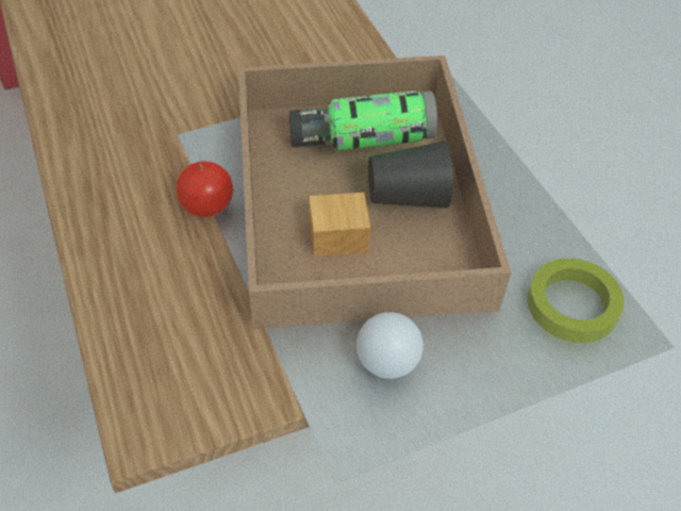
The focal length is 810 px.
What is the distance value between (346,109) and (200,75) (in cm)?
31.8

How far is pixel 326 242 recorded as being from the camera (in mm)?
1017

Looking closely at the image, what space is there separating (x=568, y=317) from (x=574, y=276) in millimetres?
78

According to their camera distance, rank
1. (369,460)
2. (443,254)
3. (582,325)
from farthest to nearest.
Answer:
1. (443,254)
2. (582,325)
3. (369,460)

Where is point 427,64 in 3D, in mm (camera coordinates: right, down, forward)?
(125, -277, 1182)

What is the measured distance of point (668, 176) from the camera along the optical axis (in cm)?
202.4

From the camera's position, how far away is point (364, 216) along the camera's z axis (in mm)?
1017

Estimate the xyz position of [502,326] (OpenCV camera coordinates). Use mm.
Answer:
(194, 85, 980)

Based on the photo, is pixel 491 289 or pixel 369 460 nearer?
pixel 369 460

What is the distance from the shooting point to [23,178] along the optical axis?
1.98 meters

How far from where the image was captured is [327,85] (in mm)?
1192

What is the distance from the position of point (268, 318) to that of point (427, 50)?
1.55m

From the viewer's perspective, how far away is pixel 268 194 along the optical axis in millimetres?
1103

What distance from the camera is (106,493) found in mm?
1480

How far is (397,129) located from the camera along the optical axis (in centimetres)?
106.7

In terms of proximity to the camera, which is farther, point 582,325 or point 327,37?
point 327,37

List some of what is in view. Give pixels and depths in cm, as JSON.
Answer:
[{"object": "block", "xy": [339, 224], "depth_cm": 100.8}, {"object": "jar", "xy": [382, 119], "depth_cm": 106.1}, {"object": "ball", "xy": [389, 345], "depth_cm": 87.9}, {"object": "cup", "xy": [412, 177], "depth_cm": 103.0}]

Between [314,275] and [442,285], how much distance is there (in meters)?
0.17
